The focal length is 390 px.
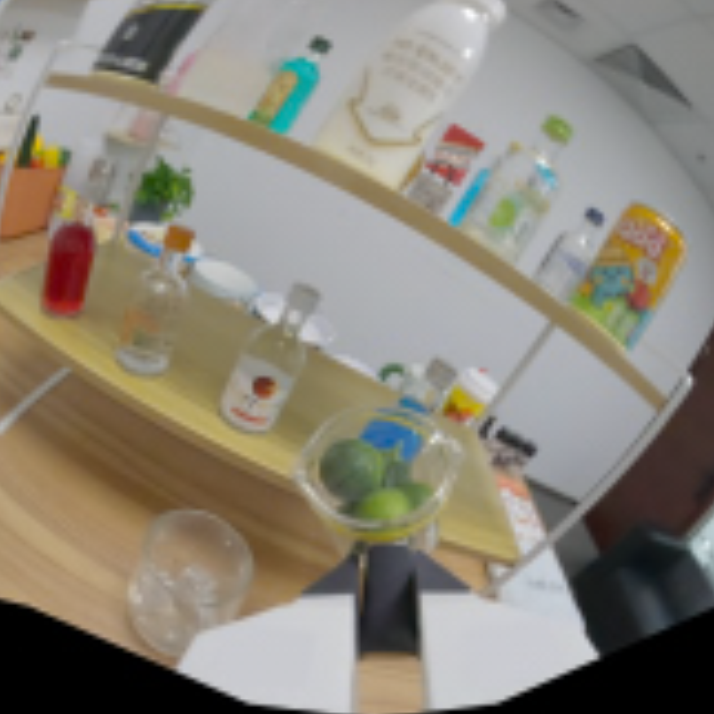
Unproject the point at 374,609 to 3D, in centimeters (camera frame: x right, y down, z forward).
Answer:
(0.4, 7.3, 9.5)

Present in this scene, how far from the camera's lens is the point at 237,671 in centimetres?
5.6

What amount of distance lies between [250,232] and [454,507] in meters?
1.938

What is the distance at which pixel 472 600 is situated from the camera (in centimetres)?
8.6

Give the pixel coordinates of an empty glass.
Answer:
[188, 578]

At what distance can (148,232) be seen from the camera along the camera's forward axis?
22.71 inches

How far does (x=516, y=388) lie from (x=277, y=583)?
2.207m

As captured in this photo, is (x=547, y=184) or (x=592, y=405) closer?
(x=547, y=184)

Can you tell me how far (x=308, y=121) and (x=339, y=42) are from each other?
1.683 feet

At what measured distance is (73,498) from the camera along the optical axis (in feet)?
0.859

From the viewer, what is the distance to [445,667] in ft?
0.188

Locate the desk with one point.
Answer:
(11, 472)

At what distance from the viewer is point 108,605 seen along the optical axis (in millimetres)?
204

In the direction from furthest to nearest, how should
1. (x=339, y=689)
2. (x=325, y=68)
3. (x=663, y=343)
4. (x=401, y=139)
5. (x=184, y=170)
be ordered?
(x=663, y=343) → (x=325, y=68) → (x=184, y=170) → (x=401, y=139) → (x=339, y=689)

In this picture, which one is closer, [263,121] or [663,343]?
[263,121]

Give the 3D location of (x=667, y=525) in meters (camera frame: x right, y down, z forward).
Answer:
(2.093, 1.127, 1.779)

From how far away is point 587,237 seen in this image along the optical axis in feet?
0.915

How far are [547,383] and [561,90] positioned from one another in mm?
1813

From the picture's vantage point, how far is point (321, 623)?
0.079 meters

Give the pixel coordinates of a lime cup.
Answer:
[383,476]
